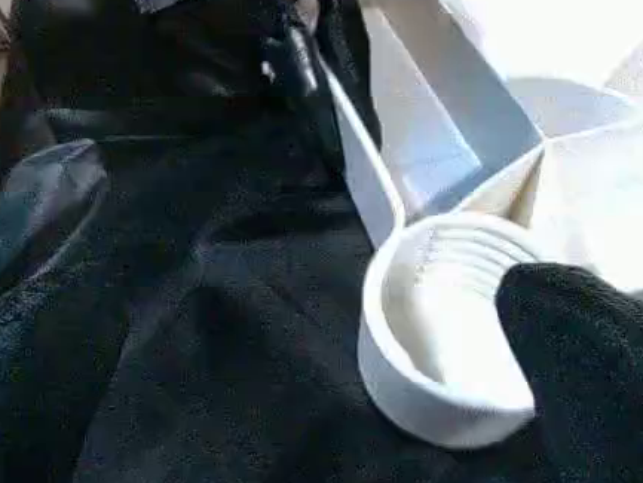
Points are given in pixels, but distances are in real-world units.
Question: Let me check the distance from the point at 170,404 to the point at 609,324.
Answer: 0.145 m

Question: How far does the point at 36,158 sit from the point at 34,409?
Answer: 0.186 m

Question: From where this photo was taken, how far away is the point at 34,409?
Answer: 0.067 m

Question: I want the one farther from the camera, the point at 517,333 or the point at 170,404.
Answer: the point at 170,404

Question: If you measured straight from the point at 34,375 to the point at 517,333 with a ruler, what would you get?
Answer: 0.074 m

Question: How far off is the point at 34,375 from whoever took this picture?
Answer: 0.068 m

